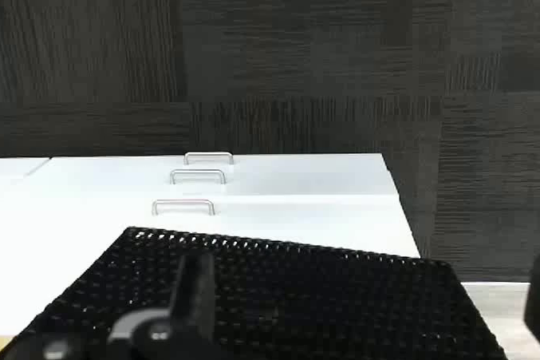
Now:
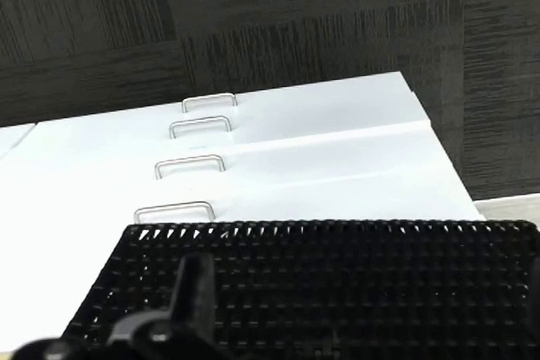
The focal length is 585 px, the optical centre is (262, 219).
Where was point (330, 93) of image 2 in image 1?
[317, 164]
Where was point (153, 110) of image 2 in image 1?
[158, 159]
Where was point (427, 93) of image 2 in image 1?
[405, 177]
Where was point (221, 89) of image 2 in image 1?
[221, 149]
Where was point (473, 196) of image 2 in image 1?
hidden
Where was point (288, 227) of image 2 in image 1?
[257, 243]
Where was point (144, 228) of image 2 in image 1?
[140, 230]
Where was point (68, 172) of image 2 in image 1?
[74, 200]
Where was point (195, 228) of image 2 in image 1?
[182, 236]
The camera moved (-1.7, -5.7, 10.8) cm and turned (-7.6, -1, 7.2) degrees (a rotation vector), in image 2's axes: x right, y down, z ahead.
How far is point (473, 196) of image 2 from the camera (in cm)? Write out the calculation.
In image 1: hidden, so can't triangulate
Depth by eye ≈ 147.1 cm
